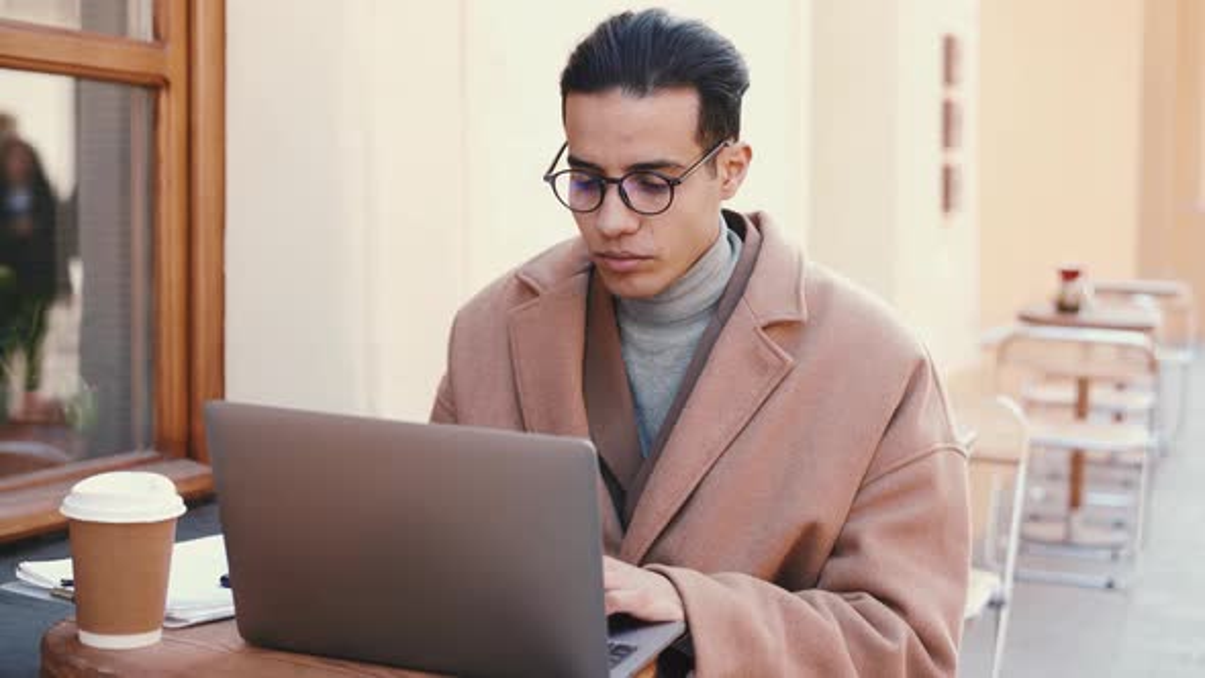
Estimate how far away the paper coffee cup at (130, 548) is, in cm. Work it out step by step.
Edges: (122, 470), (122, 649)
Actual size ≈ 11.8 cm
Size in the image = 649 - 470 = 179 px
Focal length ≈ 2520 px
Distance = focal length · actual size / size in the image = 2520 · 11.8 / 179 = 166.1 cm
